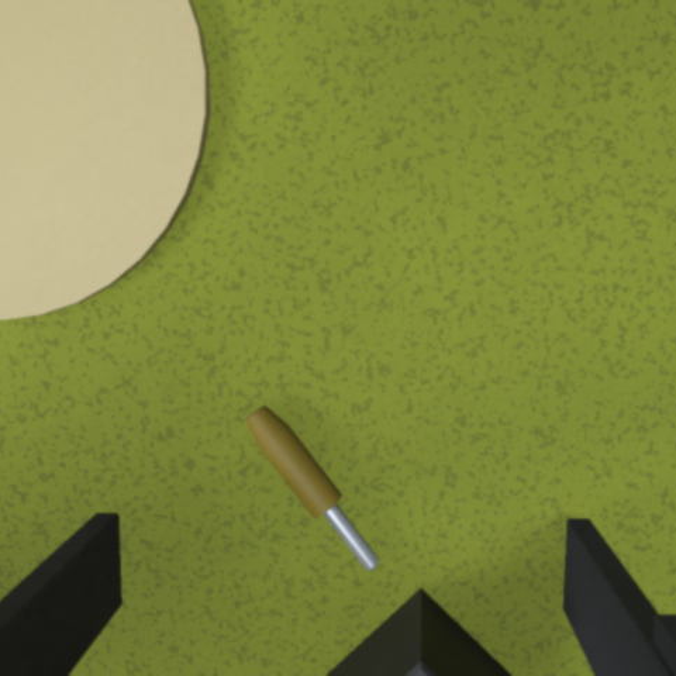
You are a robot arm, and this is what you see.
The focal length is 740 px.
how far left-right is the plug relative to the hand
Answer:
0.8 cm to the left.
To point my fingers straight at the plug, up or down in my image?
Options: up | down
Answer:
up
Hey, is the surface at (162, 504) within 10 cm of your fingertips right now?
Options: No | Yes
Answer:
Yes
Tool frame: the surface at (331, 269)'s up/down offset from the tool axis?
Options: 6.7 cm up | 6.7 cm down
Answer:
6.7 cm up
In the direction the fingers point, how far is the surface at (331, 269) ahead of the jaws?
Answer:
0.6 cm.
